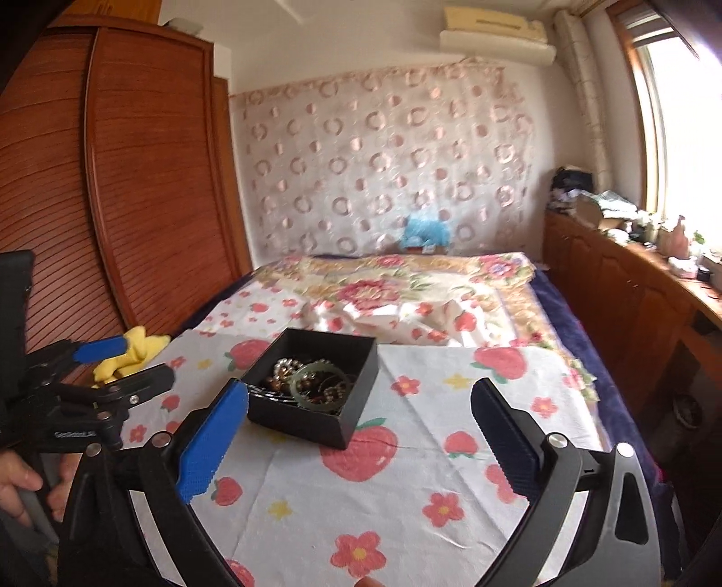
point 388,120 camera range ... 5.5 ft
greater camera distance (point 398,122, point 484,303) ... point 398,122
distance from camera to point 451,353 ... 1.2 ft
